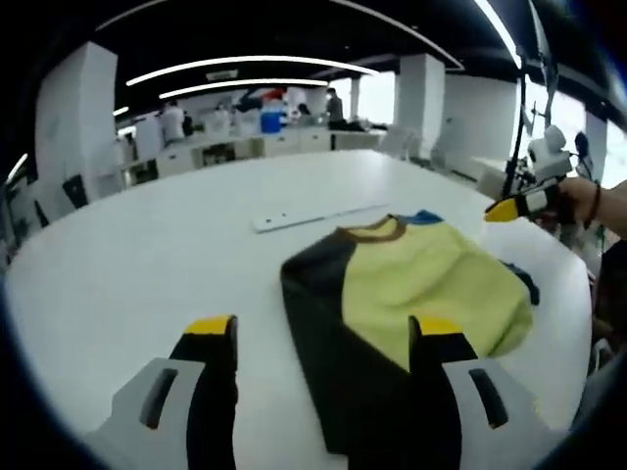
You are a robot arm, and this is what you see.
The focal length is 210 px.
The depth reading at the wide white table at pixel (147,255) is 26.4 centimetres.
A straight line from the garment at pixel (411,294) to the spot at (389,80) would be 596.8 centimetres long.
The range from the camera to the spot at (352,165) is 74.7 centimetres.
